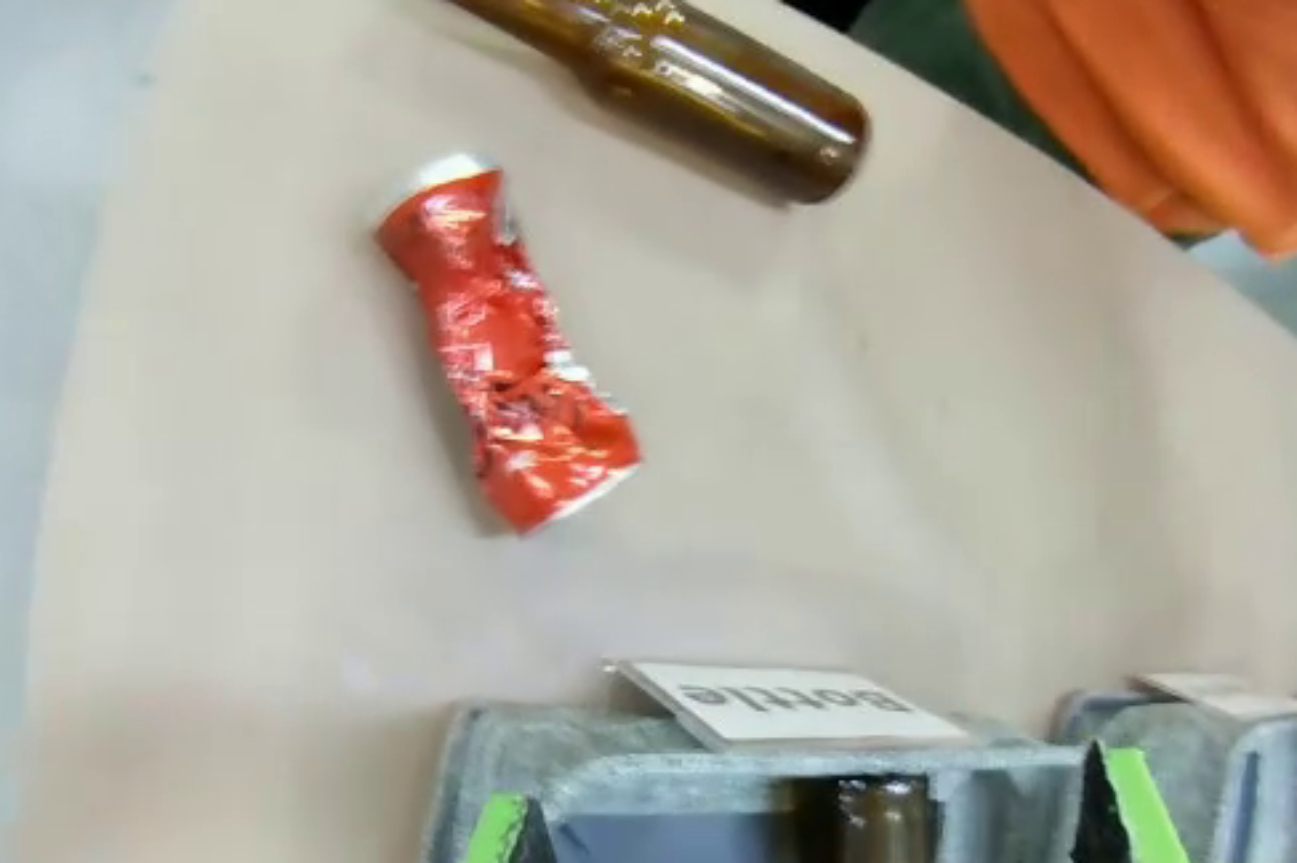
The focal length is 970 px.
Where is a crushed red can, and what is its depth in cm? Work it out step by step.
Pixel: (552, 446)
Opposite edges: (415, 176), (580, 505)
Apparent span = sqrt((580 - 415)^2 + (505 - 176)^2) = 368 px
Actual span: about 11.9 cm
Depth = focal length * actual span / apparent span = 970 * 11.9 / 368 = 31.4 cm
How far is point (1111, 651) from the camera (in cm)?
51.3
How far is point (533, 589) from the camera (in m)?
0.343
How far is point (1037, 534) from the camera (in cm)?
48.3
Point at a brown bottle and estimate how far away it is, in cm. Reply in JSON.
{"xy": [653, 57], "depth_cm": 34.0}
